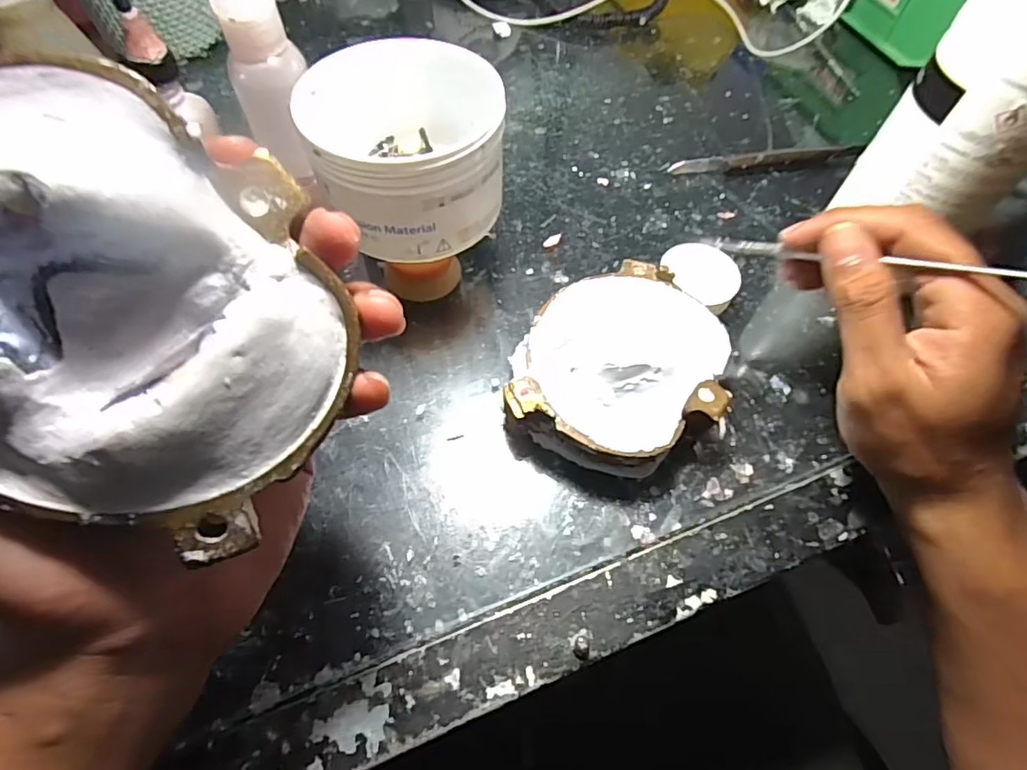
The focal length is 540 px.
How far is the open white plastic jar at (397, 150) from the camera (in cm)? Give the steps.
Edge pixels: (397, 38), (397, 263)
True size ≈ 10.8 cm
Size in pixels = 263 - 38 = 225 px
Depth = focal length * true size / size in pixels = 540 * 10.8 / 225 = 25.9 cm
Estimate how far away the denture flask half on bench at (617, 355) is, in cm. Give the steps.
Edge pixels: (668, 273), (524, 435)
True size ≈ 11.0 cm
Size in pixels = sqrt((668 - 524)^2 + (435 - 273)^2) = 217 px
Depth = focal length * true size / size in pixels = 540 * 11.0 / 217 = 27.4 cm
